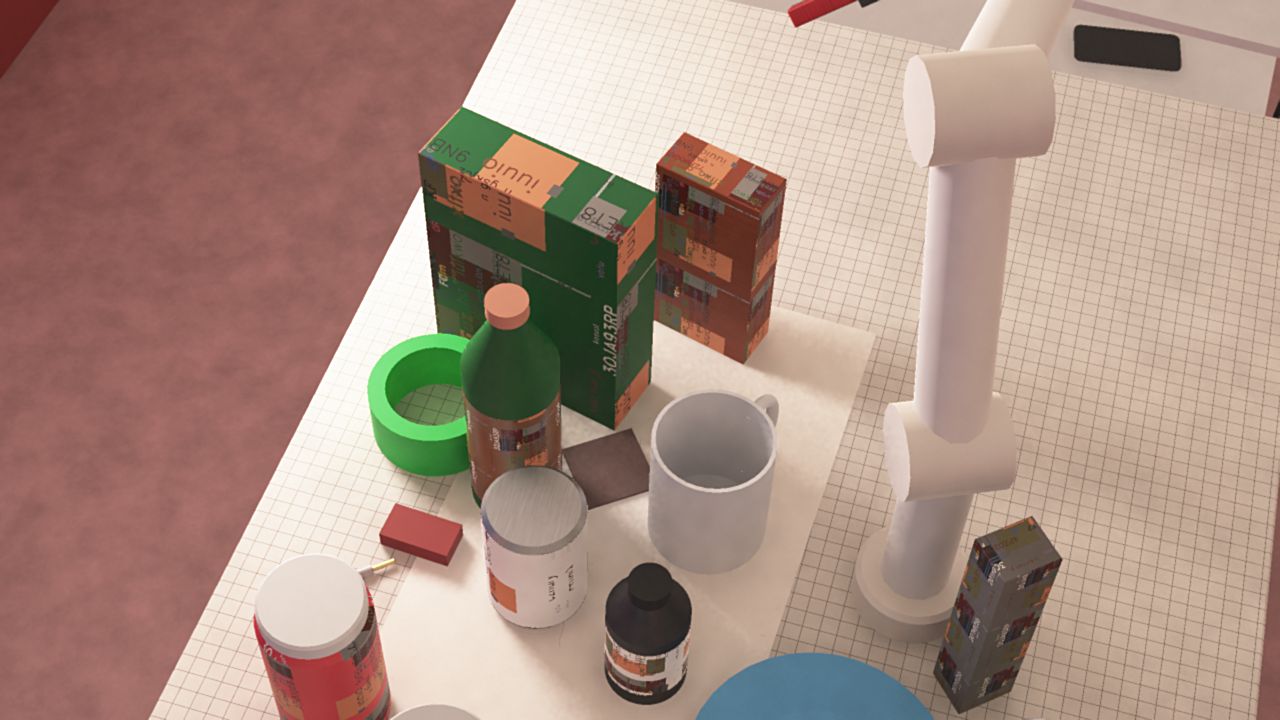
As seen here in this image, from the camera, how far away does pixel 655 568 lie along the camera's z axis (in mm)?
1213

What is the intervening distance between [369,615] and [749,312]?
0.414 metres

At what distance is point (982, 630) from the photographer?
119.7 cm

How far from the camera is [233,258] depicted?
2671 mm

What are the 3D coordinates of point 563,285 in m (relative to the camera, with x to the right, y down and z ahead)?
(-0.056, -0.054, 1.323)

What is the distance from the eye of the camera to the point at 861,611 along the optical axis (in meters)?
1.322

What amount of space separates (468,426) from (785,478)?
10.23 inches

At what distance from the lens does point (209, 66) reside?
9.578 feet

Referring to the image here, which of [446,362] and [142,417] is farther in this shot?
[142,417]

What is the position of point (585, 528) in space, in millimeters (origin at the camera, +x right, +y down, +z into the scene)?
(-38, 117, 1259)

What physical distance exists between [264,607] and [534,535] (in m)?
0.192

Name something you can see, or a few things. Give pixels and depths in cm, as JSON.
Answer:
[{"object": "jar", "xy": [321, 641], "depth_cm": 113.8}]

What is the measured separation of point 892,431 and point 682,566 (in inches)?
9.15

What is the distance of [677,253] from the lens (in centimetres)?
141.6

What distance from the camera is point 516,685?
1.290m

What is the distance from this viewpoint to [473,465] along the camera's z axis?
134.2cm

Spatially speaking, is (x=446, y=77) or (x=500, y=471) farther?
(x=446, y=77)

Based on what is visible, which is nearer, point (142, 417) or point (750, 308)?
point (750, 308)
